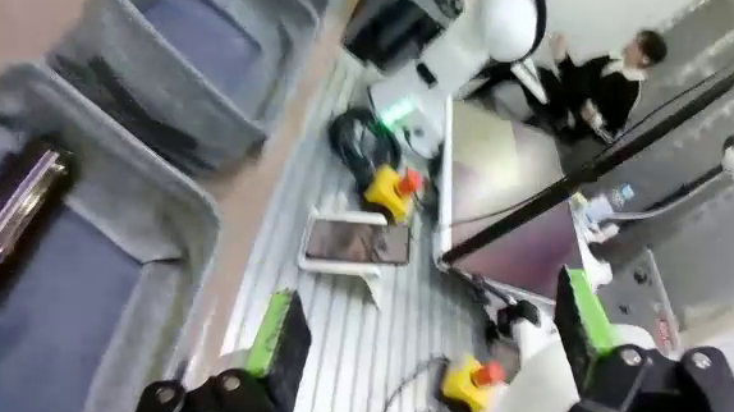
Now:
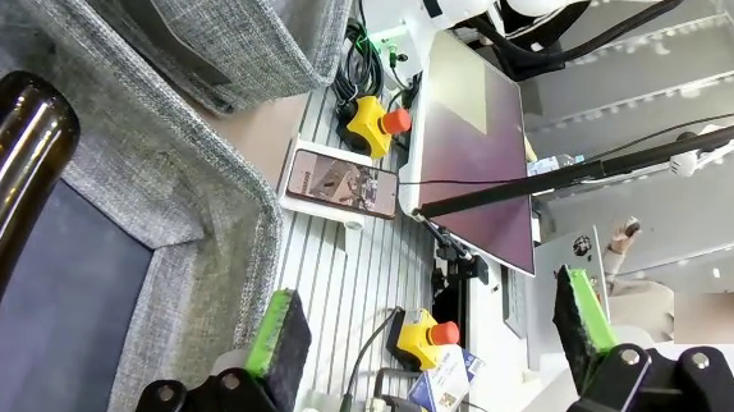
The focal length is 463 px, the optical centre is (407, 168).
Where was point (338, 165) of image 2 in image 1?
[352, 227]
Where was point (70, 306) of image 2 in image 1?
[76, 296]
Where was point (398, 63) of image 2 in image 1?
[414, 136]
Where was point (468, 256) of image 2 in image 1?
[513, 301]
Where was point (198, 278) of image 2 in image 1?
[180, 289]
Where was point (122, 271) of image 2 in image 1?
[117, 277]
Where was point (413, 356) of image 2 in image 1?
[462, 401]
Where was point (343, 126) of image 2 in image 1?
[362, 198]
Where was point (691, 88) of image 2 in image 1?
out of view
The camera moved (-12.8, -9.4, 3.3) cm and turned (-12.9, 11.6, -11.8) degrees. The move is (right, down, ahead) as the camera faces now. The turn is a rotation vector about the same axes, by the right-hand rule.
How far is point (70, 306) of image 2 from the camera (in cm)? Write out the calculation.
In image 1: (76, 296)
Lens distortion: too large to triangulate
Estimated depth ≈ 19.5 cm
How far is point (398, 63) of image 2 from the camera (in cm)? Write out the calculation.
In image 1: (414, 136)
Lens distortion: small
Corrected for the turn = (414, 136) rotated by (12.9, -11.6, 11.8) degrees = (336, 19)
Disparity in x = 336 - 398 = -62 px
Pixels from centre = 336 - 407 = -71 px
Depth = (focal length × move right - pixels from centre × move ahead) / disparity = (463 × (-12.8) - (-71) × 3.3) / (-62) = (-5926.4 - (-234.3)) / (-62) = -5692.1 / (-62) = 91.8 cm
